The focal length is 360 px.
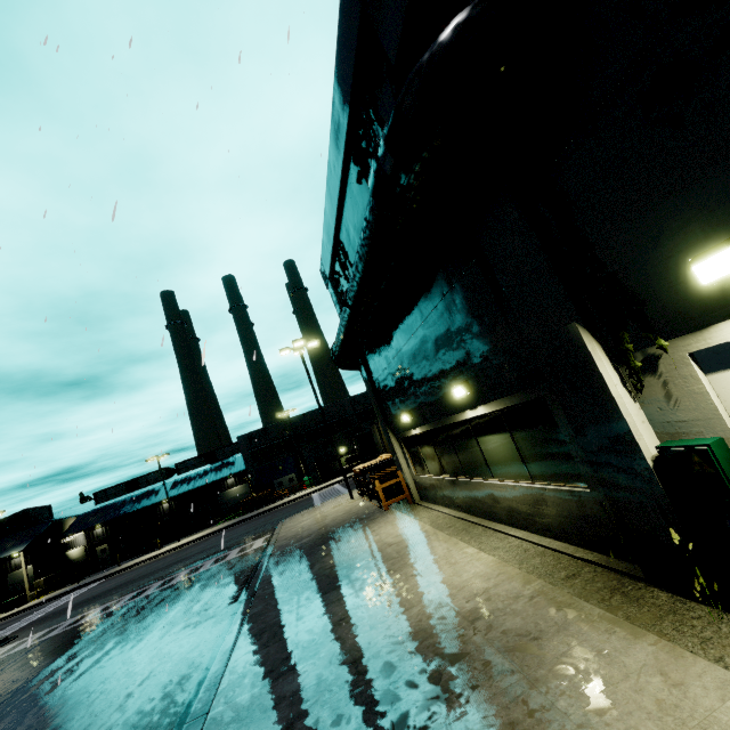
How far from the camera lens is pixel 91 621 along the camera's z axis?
16734 mm

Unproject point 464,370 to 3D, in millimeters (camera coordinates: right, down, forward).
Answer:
(2107, 108, 7707)

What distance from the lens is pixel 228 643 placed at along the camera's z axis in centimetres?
733

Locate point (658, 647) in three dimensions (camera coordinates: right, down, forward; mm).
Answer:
(2760, 2653, 3430)

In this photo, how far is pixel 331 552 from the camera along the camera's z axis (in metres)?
11.3

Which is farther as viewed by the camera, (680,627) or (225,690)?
(225,690)

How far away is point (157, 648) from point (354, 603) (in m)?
6.55

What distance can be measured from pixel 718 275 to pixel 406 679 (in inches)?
205

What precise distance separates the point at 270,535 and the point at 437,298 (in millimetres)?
18624

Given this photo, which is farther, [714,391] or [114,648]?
[114,648]

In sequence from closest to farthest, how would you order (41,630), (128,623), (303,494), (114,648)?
(114,648) → (128,623) → (41,630) → (303,494)

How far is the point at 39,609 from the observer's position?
3011 centimetres

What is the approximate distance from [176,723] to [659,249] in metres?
9.03

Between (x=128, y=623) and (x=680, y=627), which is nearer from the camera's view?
(x=680, y=627)

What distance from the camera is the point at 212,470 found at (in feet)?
180

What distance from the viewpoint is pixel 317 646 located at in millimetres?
5914

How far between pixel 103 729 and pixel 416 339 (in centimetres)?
986

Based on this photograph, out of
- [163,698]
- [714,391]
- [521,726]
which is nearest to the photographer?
[521,726]

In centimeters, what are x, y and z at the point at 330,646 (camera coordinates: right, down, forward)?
(-55, 444, 576)

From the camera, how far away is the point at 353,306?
9.84 m

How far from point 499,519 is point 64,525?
202 ft

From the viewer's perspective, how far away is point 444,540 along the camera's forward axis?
28.0ft

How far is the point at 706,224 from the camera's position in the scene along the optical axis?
120 inches
